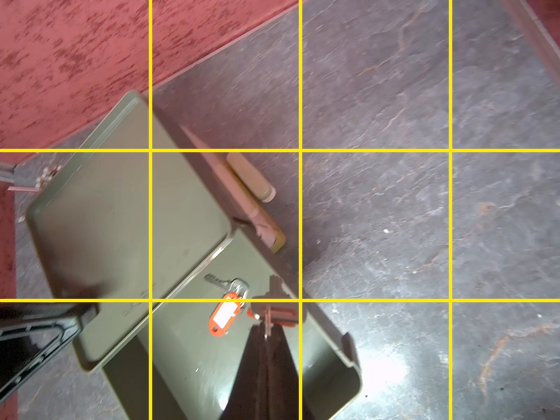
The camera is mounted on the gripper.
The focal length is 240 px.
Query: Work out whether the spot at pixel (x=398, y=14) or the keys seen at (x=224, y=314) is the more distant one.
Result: the spot at pixel (x=398, y=14)
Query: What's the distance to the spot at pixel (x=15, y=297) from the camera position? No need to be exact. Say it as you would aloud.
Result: fifty-five centimetres
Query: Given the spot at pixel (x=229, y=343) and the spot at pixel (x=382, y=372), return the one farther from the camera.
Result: the spot at pixel (x=382, y=372)
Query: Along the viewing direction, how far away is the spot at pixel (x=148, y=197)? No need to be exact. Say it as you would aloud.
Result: twenty-three centimetres
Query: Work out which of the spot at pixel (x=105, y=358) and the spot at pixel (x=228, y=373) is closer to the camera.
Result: the spot at pixel (x=105, y=358)
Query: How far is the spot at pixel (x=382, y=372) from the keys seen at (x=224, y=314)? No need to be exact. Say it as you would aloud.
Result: twenty-five centimetres
